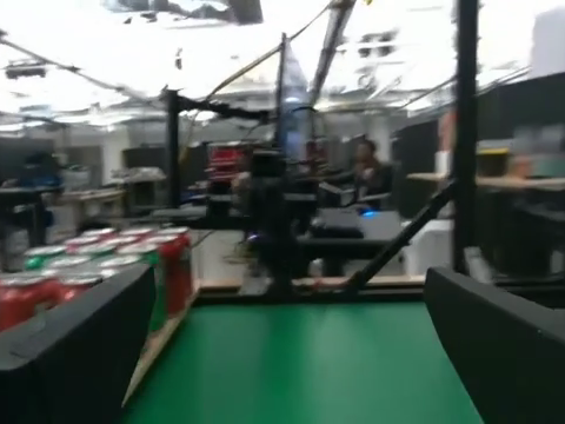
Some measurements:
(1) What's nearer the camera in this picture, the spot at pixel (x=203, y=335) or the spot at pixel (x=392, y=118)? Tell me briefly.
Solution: The spot at pixel (x=203, y=335).
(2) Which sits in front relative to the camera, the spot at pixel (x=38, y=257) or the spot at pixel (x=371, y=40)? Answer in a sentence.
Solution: I'd say the spot at pixel (x=38, y=257).
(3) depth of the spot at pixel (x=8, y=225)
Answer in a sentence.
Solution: Its depth is about 394 centimetres.
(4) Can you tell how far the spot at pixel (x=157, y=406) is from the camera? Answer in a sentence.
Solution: The spot at pixel (x=157, y=406) sits about 43 centimetres away.
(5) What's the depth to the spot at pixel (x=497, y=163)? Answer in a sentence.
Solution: It's about 267 centimetres away.
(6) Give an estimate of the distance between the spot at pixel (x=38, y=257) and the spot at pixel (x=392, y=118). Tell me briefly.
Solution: Around 492 centimetres, point to point.
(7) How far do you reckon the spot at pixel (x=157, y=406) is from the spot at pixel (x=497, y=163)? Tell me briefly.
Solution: Best guess: 280 centimetres.
